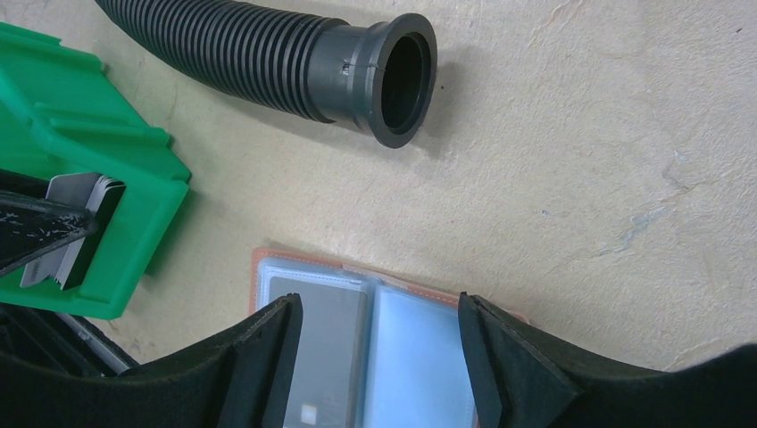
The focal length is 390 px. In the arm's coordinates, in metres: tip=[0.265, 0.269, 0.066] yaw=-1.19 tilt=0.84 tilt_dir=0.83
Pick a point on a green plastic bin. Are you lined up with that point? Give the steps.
Green plastic bin: pixel (74, 129)
Going straight down, the gripper lands at: (427, 264)
Error right in the image ≈ -0.181 m
Error up in the image ≈ 0.070 m
Image right, in the arm's axes = (cos(yaw), sin(yaw)) = (cos(-1.19), sin(-1.19)) = (0.372, -0.928)
Image up, in the arm's axes = (-sin(yaw), cos(yaw)) = (0.928, 0.372)
Move = error right × image right + error up × image up = -0.181 × (0.372, -0.928) + 0.070 × (0.928, 0.372) = (-0.002, 0.194) m
Goal = tip + move = (0.265, 0.269) + (-0.002, 0.194) = (0.263, 0.463) m
Distance to move = √((-0.002)² + 0.194²) = 0.194 m
Lined up (within 0.02 m)? 0.194 ≥ 0.02, so no
